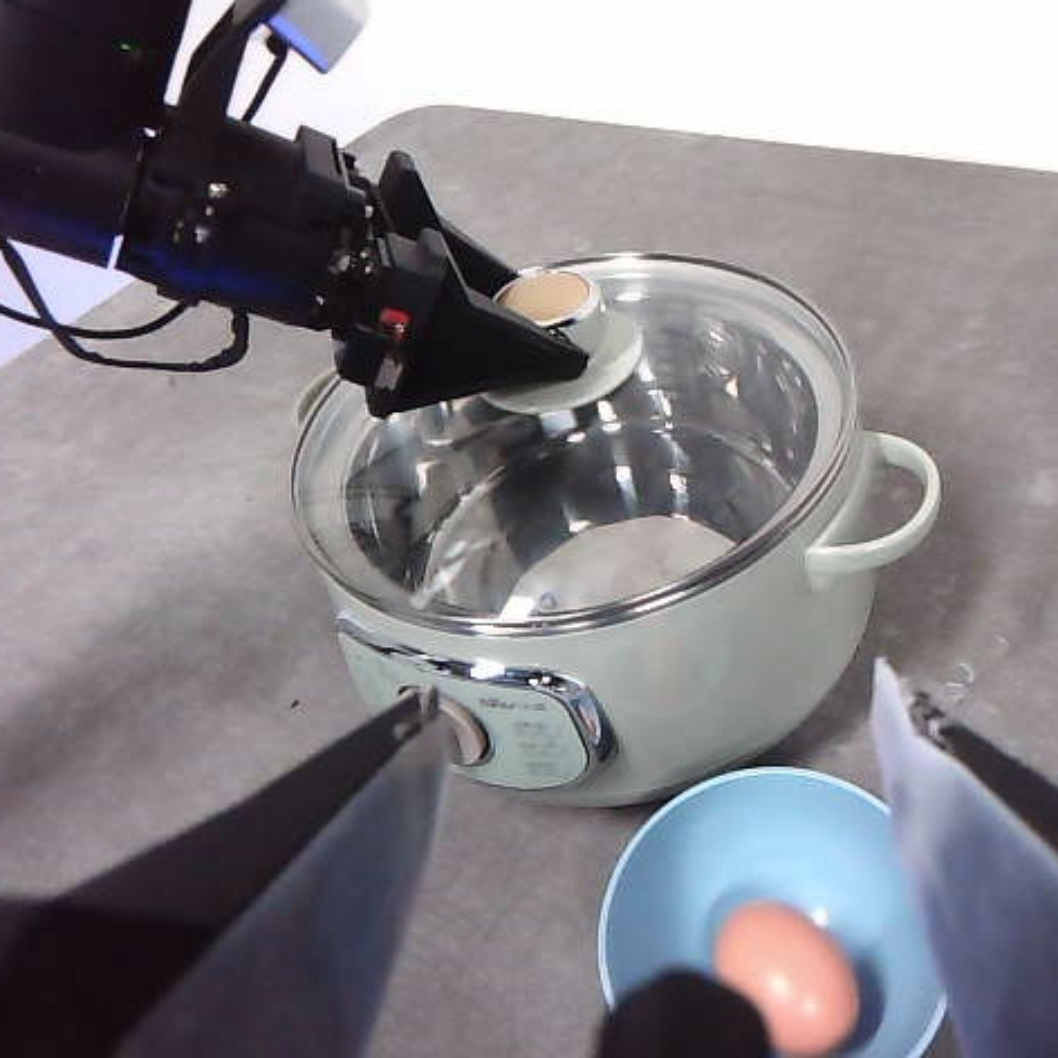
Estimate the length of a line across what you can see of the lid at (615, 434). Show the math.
Physical span ~ 22.9 cm
Endpoints: (342, 584), (824, 321)
Span in pixels = sqrt((824 - 342)**2 + (584 - 321)**2) = 549 px
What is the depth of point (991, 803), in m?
0.098
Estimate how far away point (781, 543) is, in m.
0.364
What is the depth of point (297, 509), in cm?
41.8
